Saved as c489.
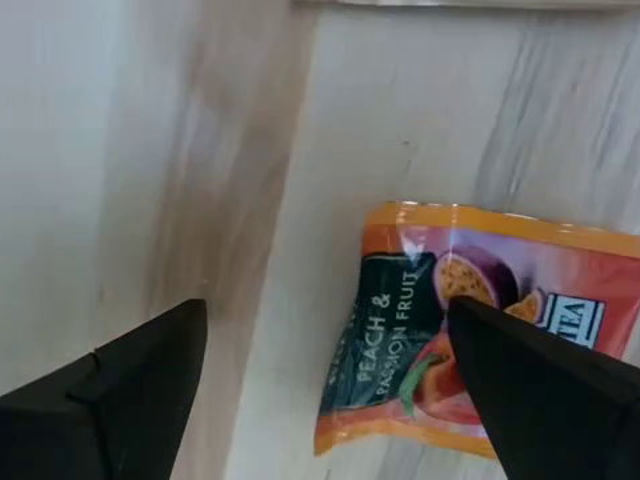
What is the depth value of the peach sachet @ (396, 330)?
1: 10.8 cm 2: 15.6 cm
1: 10.8 cm
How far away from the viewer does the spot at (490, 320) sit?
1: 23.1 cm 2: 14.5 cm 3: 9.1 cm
3: 9.1 cm
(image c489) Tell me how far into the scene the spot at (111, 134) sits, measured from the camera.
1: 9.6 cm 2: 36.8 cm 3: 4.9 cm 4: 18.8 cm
1: 9.6 cm
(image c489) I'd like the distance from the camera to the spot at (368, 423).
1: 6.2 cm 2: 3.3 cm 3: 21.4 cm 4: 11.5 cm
4: 11.5 cm
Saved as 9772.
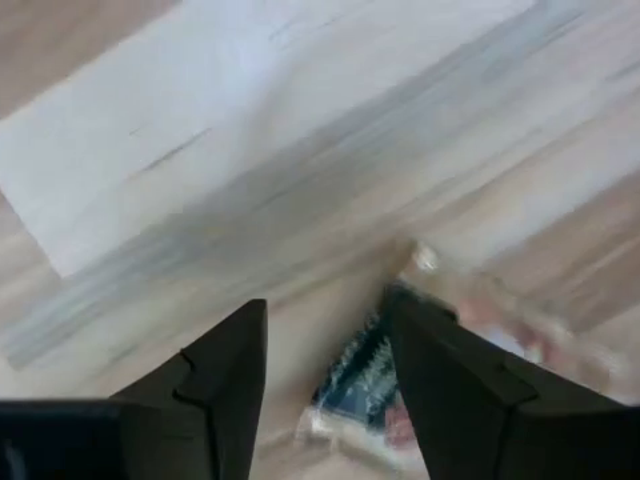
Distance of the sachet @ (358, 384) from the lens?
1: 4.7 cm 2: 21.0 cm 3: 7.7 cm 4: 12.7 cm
4: 12.7 cm
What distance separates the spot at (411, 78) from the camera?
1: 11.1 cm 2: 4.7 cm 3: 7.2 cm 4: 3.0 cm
1: 11.1 cm
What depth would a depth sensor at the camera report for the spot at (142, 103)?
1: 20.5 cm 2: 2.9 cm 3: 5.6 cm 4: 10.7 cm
4: 10.7 cm
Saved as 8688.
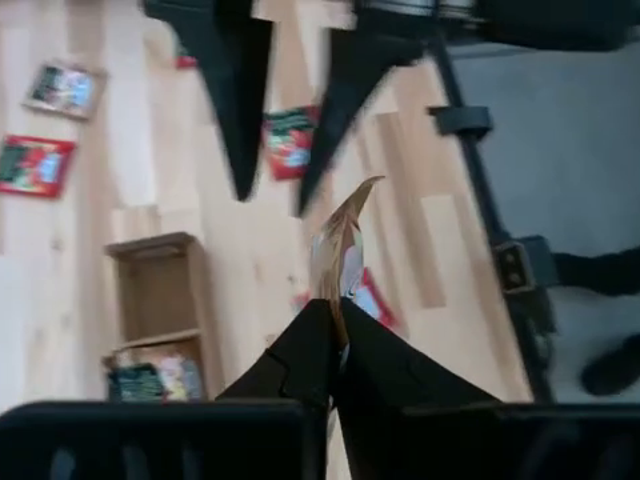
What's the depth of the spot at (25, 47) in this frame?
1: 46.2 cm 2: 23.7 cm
1: 46.2 cm
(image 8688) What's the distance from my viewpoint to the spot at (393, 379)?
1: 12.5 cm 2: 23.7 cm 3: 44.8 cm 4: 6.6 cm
4: 6.6 cm
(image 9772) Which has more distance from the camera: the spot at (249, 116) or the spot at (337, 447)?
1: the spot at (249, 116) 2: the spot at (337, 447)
2: the spot at (337, 447)
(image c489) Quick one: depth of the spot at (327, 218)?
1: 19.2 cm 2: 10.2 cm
2: 10.2 cm
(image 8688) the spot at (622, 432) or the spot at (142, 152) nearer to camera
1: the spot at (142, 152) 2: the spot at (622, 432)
2: the spot at (622, 432)
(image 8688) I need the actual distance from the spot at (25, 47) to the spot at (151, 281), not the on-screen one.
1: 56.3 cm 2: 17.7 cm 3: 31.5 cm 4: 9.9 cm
3: 31.5 cm
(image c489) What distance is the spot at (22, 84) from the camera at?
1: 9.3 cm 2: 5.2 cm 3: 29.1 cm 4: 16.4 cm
1: 9.3 cm
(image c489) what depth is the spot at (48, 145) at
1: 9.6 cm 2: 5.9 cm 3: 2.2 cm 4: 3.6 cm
1: 9.6 cm
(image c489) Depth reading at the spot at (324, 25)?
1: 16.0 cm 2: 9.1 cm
2: 9.1 cm
